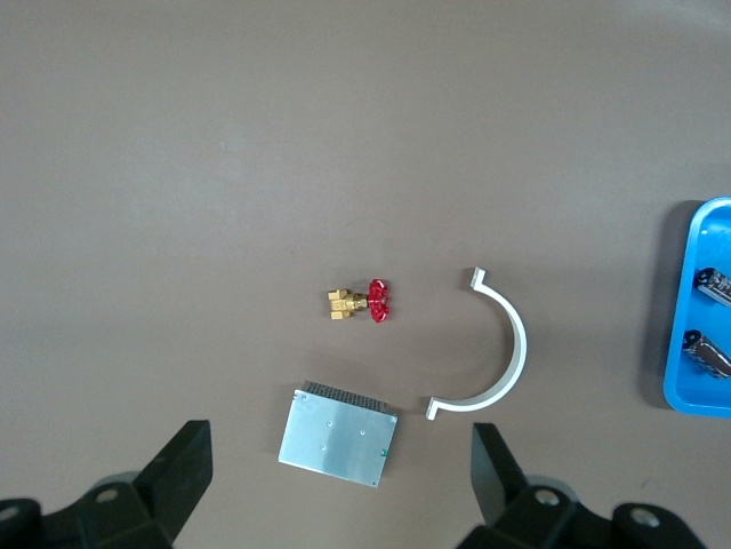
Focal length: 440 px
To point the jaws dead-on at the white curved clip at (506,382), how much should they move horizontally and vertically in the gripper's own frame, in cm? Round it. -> Right 18 cm; down 10 cm
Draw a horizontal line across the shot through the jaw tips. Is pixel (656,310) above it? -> Yes
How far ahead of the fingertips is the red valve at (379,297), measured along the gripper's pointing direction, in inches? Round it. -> Approx. 14 in
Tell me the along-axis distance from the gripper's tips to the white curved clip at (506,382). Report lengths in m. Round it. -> Approx. 0.38 m
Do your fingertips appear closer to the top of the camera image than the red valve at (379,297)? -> No
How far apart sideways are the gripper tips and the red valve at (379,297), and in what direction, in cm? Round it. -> Right 2 cm
